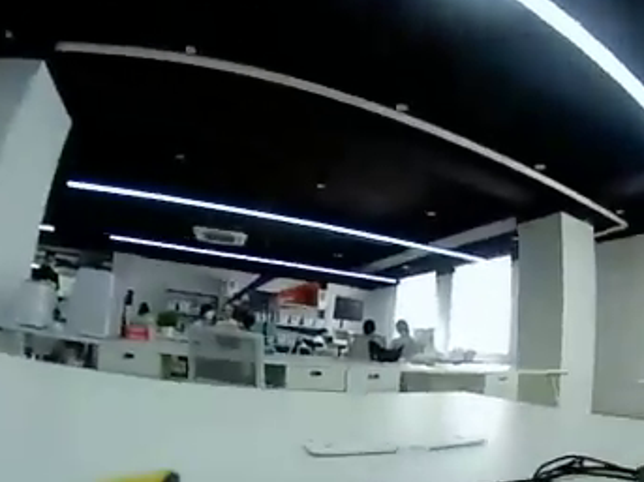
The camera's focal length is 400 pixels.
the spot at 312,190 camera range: 15 feet
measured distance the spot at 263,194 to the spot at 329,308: 7 feet
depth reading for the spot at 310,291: 20 feet
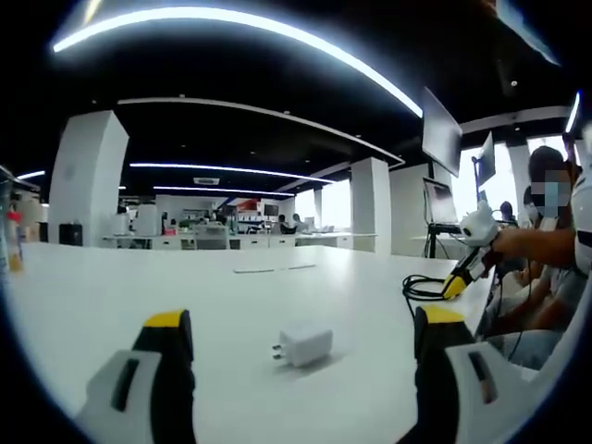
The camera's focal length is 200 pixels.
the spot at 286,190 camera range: 22 feet
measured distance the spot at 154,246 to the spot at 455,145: 10 feet
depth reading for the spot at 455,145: 3 feet
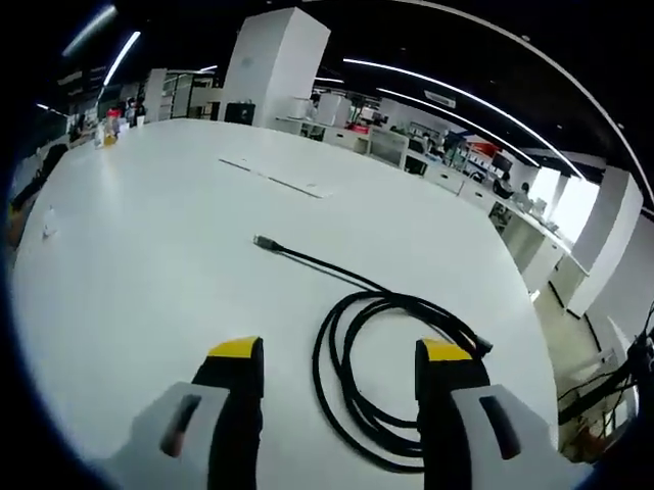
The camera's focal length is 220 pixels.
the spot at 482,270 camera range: 1 foot
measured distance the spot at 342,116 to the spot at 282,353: 9 feet
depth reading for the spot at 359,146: 7 feet
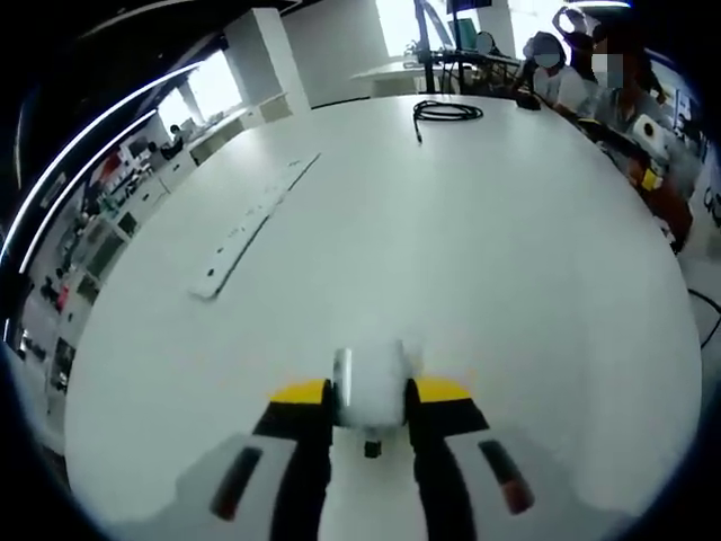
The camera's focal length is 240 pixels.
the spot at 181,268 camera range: 1 foot
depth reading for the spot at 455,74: 4 feet
